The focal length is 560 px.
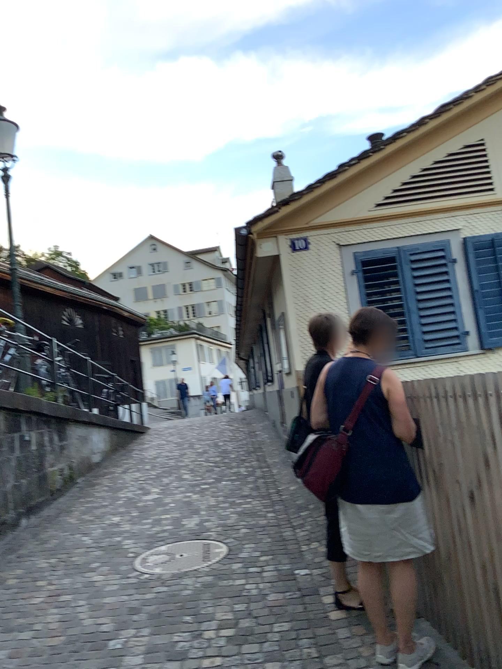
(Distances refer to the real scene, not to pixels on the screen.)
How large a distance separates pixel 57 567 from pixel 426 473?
3.01 meters

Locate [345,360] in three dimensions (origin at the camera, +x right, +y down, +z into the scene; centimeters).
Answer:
(45, 16, 264)

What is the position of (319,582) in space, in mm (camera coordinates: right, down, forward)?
(435, 1605, 3492)

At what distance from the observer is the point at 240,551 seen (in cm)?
419

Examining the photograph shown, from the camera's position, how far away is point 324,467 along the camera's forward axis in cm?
249

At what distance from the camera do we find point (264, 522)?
4887 mm

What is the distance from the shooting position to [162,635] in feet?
9.78

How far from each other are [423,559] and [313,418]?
836 millimetres

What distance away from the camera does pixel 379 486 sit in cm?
247

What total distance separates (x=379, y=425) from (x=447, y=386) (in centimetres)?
42

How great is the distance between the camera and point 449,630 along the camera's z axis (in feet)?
8.01

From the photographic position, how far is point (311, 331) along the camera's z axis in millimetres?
3129

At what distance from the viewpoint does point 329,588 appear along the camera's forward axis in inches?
132

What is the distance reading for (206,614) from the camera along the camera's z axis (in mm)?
3184

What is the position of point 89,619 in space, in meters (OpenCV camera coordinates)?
(-0.94, 1.71, 3.26)

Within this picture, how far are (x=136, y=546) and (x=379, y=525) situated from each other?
2681mm
